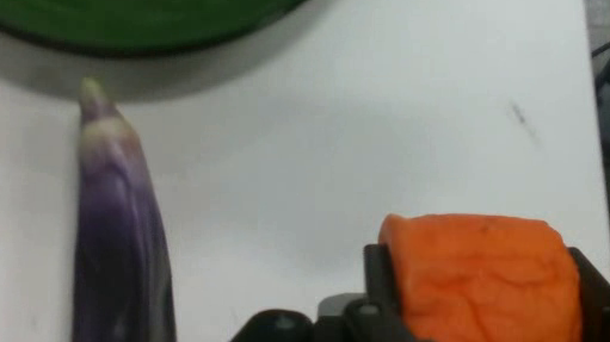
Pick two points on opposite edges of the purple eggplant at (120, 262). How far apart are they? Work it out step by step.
Real span ≈ 3.5 cm
Edge pixels: (74, 260), (170, 266)
Apparent span = √((170 − 74)² + (266 − 260)²) = 96 px
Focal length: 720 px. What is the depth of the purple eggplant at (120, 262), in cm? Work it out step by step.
Distance = focal length × real span / apparent span = 720 × 3.5 / 96 = 26.2 cm
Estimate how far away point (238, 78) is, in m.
0.299
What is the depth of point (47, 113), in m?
0.290
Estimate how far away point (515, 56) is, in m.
0.313
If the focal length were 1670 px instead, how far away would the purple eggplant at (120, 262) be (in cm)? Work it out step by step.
Distance = focal length × real span / apparent span = 1670 × 3.5 / 96 = 60.9 cm
